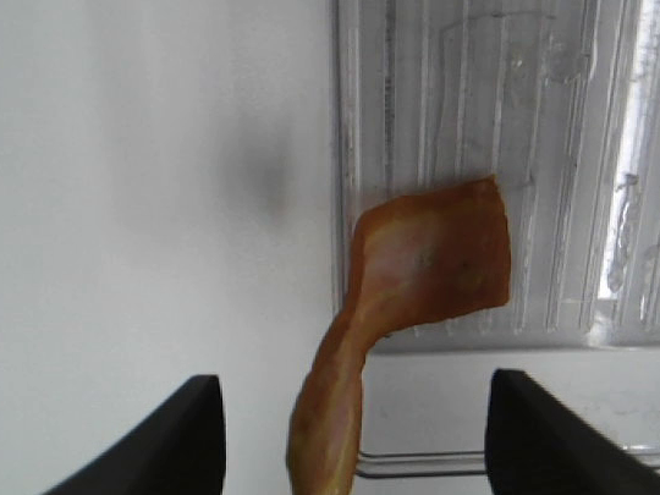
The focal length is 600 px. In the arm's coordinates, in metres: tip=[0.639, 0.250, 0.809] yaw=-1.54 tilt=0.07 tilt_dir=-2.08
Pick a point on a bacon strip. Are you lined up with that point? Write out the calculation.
Bacon strip: pixel (417, 271)
Spot straight below the gripper: (351, 398)
Offset right in the picture ~ 0.025 m
Offset up in the picture ~ -0.002 m
Picture right, in the arm's axes = (cos(yaw), sin(yaw)) = (cos(-1.54), sin(-1.54)) = (0.031, -1.000)
Picture up, in the arm's axes = (-sin(yaw), cos(yaw)) = (1.000, 0.031)
Move = offset right * picture right + offset up * picture up = 0.025 * (0.031, -1.000) + (-0.002) * (1.000, 0.031) = (-0.001, -0.025) m
Target = tip + move = (0.639, 0.250) + (-0.001, -0.025) = (0.638, 0.225) m
Length of the move = sqrt((-0.001)**2 + (-0.025)**2) = 0.025 m
Lined up (within 0.02 m)? 0.025 >= 0.02, so no
